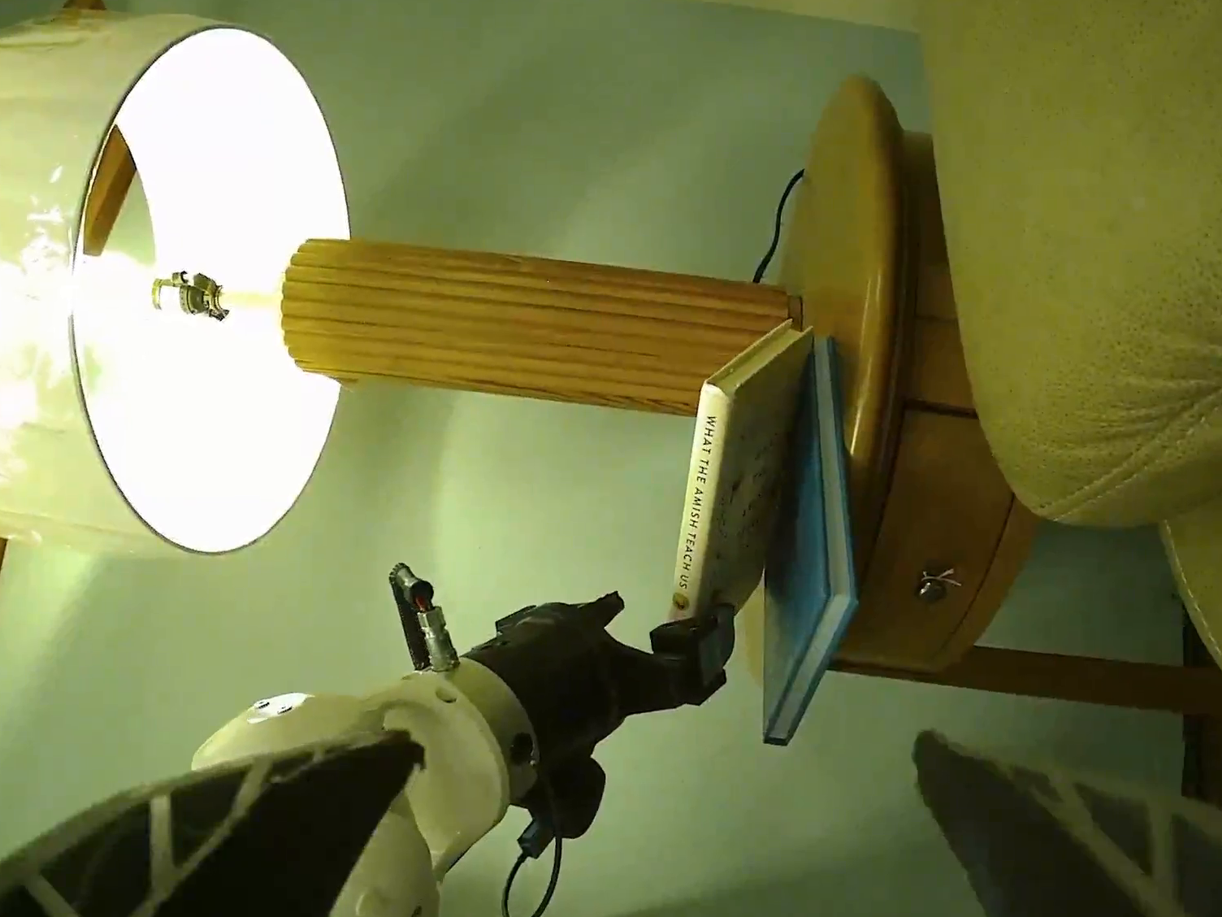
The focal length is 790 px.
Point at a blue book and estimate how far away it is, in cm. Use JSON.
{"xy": [812, 579], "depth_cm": 41.1}
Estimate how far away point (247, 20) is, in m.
1.189
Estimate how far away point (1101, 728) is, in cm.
96.8
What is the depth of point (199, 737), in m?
0.916
